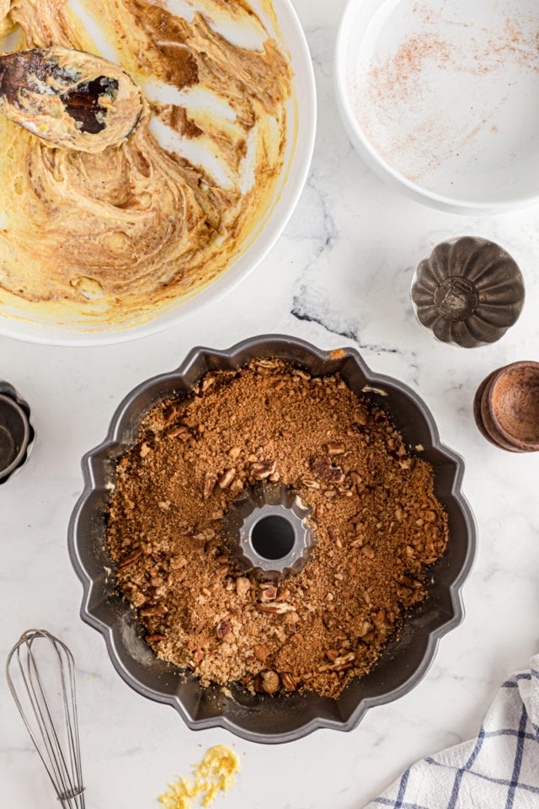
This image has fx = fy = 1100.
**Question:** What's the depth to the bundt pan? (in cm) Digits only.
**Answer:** 72.3

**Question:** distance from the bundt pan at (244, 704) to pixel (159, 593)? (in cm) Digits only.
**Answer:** 9.2

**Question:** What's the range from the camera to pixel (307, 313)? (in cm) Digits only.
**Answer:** 75.6

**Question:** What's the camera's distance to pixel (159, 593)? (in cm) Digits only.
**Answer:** 72.2

